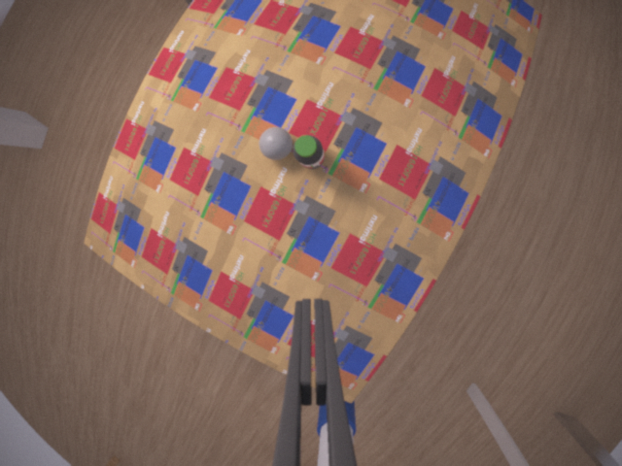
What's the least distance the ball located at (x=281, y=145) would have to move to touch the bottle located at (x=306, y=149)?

1 cm

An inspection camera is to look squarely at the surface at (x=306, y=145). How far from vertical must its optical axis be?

0 deg

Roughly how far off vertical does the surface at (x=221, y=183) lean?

90 deg

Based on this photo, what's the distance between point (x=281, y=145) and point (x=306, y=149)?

8 cm

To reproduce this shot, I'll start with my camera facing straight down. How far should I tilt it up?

8 deg

